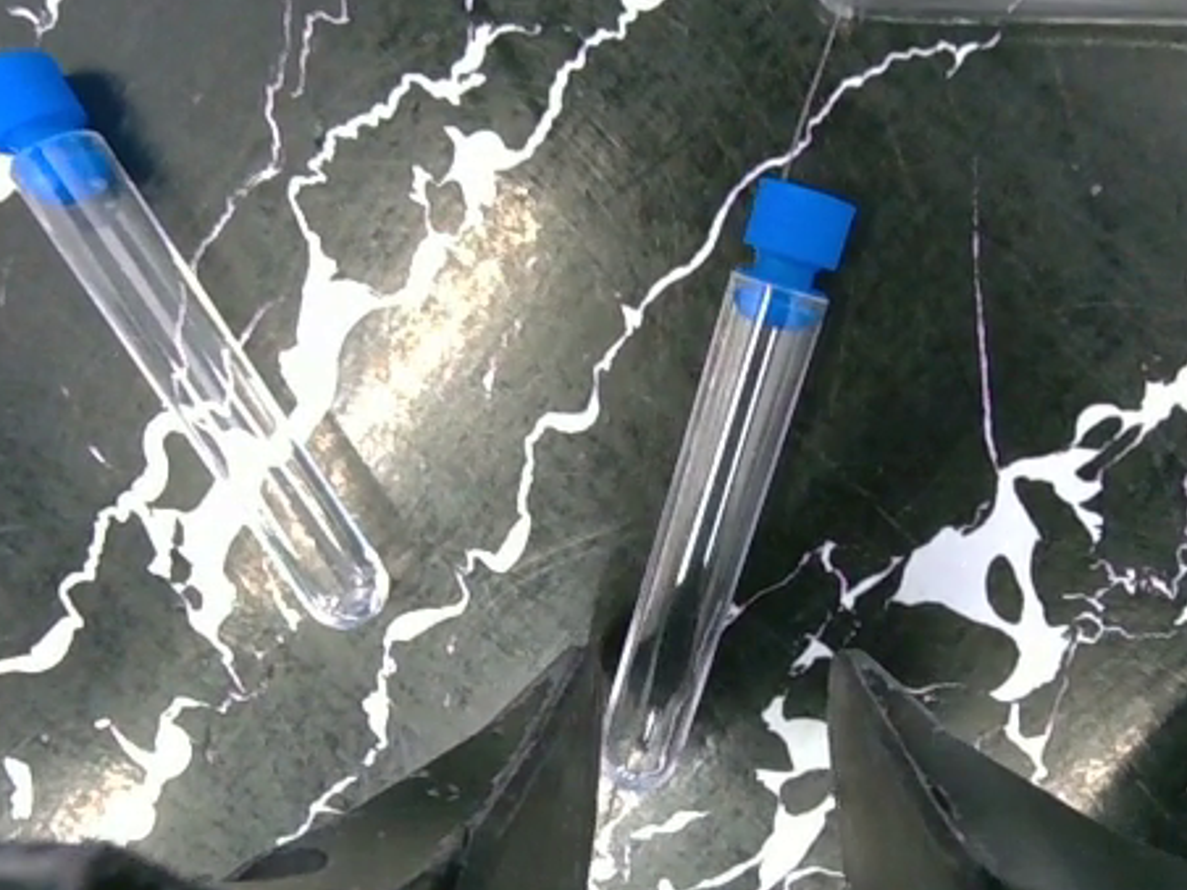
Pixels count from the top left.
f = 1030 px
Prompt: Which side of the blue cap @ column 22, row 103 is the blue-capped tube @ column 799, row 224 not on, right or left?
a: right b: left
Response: b: left

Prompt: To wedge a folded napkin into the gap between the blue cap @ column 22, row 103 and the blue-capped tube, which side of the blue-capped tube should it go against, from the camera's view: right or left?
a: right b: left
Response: b: left

